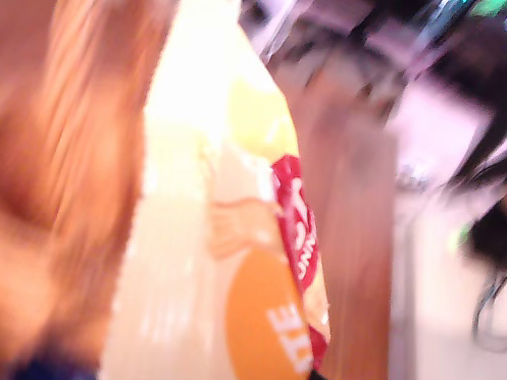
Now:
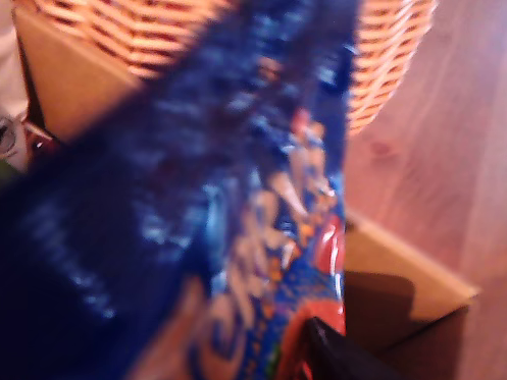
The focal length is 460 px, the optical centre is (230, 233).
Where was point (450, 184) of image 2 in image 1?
hidden
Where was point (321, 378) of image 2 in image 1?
on the gripper
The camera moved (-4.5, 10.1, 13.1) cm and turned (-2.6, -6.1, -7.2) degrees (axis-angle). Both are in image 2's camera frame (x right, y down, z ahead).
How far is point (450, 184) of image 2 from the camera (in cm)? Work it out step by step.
In image 1: hidden, so can't triangulate
Depth by eye ≈ 28.2 cm
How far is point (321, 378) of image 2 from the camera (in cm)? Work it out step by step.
In image 1: it moves with the camera, so can't triangulate
Depth by eye ≈ 11.4 cm
